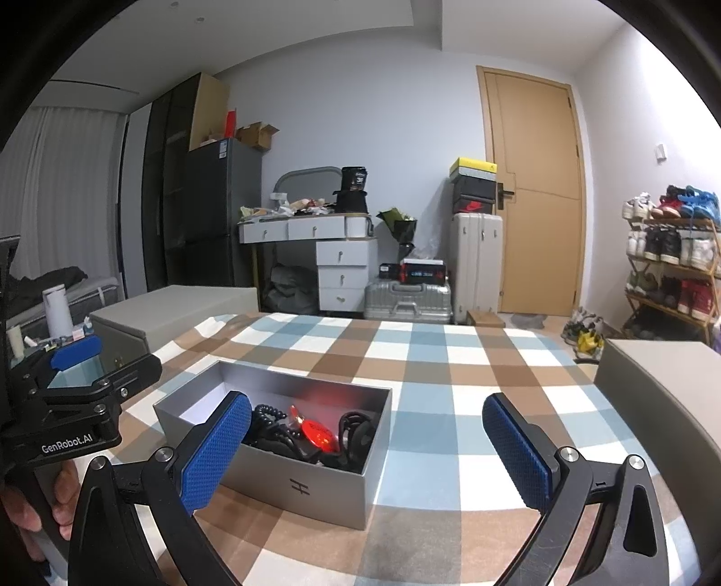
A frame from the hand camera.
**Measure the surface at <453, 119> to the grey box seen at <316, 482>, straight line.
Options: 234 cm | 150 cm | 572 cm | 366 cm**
234 cm

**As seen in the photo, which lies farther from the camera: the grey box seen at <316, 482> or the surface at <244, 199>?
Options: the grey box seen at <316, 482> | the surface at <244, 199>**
the surface at <244, 199>

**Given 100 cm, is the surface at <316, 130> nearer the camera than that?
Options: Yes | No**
No

